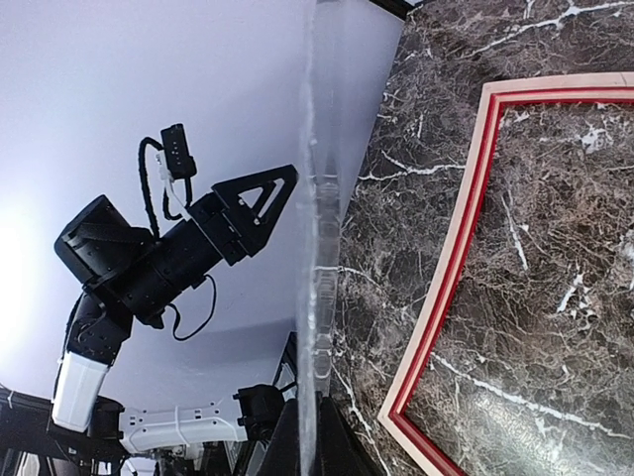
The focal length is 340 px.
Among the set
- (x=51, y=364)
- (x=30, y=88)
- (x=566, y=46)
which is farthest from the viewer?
(x=51, y=364)

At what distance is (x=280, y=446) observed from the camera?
6.6 cm

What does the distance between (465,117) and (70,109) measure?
1.946 feet

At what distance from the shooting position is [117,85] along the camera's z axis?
453 millimetres

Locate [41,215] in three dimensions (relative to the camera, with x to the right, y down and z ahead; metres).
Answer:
(-0.462, -0.040, 0.460)

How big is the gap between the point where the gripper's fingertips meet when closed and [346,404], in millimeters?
448

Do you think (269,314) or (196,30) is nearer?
(196,30)

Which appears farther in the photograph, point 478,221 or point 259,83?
point 259,83

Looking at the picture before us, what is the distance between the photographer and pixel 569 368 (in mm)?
215

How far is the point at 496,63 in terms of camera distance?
0.340 meters

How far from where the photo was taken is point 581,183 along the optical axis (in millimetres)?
236

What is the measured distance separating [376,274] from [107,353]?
0.374 m

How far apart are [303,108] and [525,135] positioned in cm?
38.6

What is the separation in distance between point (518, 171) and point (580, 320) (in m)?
0.164

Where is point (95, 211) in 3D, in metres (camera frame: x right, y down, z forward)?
(-0.180, -0.023, 0.249)

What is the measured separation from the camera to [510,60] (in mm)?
319

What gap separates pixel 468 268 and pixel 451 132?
0.181 meters

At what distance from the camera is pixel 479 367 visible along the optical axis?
30.1 centimetres

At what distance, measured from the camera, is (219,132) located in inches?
21.19

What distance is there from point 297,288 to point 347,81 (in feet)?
1.355

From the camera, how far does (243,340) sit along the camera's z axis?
2.209 feet

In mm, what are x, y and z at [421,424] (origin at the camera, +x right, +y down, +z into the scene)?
(134, 220, 346)

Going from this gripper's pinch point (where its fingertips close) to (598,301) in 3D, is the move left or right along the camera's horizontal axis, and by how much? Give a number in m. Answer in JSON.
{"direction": "right", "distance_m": 0.239}

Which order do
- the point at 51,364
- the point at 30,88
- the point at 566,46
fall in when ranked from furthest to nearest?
1. the point at 51,364
2. the point at 30,88
3. the point at 566,46

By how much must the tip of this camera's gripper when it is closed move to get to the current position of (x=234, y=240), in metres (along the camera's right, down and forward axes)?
(-0.064, -0.050, 0.196)

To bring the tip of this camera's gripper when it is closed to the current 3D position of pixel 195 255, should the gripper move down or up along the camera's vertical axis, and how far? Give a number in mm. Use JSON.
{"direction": "up", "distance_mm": 37}

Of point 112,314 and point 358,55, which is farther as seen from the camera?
point 358,55
